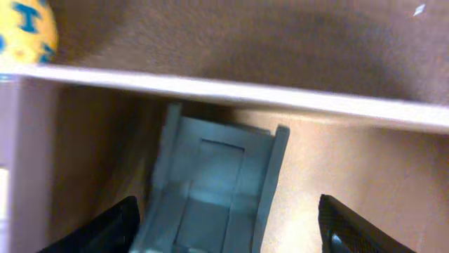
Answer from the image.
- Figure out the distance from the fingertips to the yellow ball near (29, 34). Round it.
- 0.13 meters.
